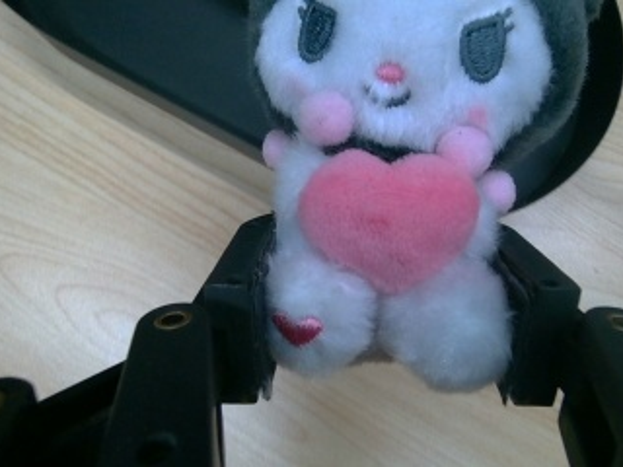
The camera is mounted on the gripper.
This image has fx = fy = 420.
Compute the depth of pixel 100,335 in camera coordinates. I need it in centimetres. 18.9
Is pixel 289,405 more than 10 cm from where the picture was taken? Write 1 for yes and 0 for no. 1
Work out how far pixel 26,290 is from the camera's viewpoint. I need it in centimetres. 19.3
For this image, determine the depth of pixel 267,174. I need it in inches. 7.7
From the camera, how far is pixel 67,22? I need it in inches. 8.2
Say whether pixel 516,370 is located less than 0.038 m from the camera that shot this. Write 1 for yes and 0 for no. 0
